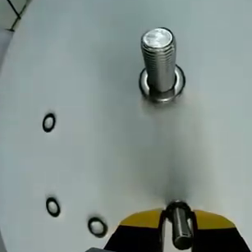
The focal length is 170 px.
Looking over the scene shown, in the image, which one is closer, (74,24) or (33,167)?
(33,167)

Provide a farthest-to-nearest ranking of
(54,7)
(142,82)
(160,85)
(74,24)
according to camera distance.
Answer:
(54,7), (74,24), (142,82), (160,85)

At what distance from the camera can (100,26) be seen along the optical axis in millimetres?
182

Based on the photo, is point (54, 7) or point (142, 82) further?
point (54, 7)

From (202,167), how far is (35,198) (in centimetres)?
16.2

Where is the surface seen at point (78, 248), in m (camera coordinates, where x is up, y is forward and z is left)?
(-0.110, 0.130, 0.052)

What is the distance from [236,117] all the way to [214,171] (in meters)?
0.050

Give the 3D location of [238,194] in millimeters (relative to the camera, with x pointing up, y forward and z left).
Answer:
(-54, 108, -85)

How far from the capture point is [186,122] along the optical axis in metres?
0.132

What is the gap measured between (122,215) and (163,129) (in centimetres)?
7.7

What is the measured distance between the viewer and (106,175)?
138mm

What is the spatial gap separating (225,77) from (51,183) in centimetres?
18.8

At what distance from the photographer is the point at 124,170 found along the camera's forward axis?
0.445 feet

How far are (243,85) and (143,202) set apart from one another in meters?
0.134

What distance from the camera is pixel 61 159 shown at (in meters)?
0.152

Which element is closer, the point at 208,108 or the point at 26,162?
the point at 208,108

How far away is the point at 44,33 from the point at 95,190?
0.222 metres

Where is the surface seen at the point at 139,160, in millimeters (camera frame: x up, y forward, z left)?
(-27, 134, -11)

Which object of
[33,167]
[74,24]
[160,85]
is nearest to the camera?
[160,85]

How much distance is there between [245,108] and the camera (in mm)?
122

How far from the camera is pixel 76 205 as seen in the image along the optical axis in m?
0.139

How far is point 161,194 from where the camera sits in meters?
0.124

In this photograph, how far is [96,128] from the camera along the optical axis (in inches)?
5.91
